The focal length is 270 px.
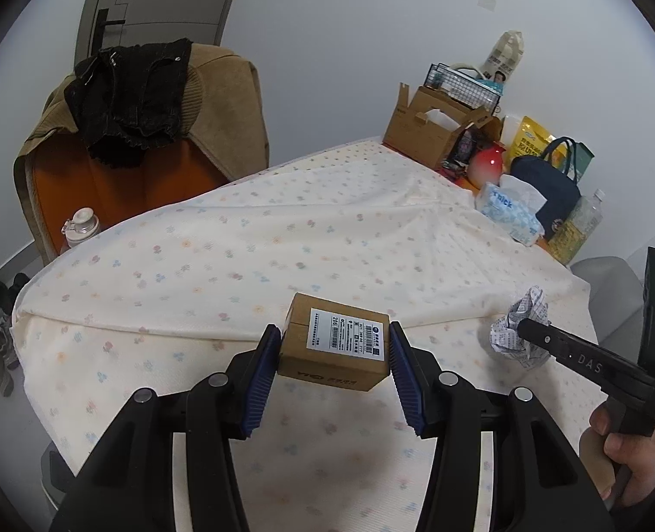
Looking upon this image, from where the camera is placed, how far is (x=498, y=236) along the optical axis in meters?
0.403

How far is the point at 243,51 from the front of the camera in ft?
3.385

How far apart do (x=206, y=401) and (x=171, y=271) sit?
14.3 cm

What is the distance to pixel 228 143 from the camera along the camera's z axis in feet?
1.328

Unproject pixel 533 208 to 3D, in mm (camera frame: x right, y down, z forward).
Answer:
(418, -116, 409)

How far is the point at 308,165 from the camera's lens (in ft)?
1.209

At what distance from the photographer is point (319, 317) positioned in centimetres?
11.0

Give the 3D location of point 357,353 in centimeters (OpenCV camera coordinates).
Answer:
(1.2, 3.6, 10.4)

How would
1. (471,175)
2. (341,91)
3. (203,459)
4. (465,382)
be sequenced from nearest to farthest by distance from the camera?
1. (203,459)
2. (465,382)
3. (471,175)
4. (341,91)

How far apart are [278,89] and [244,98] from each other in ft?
2.908

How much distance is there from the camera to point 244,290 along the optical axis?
192mm

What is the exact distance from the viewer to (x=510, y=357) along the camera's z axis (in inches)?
7.88

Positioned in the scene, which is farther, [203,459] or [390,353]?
[390,353]

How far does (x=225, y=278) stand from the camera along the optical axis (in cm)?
19.3

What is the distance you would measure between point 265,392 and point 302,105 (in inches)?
49.72

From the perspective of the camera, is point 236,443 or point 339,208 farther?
point 339,208

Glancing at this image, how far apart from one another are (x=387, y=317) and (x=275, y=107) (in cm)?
133.2

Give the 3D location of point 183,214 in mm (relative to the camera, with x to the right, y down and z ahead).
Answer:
(-128, -45, 209)

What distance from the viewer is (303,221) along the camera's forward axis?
247 millimetres

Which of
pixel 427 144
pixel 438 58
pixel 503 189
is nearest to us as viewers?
pixel 503 189

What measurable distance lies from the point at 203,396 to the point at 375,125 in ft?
3.674

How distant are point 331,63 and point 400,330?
119.9 cm

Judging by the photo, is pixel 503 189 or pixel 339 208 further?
pixel 503 189
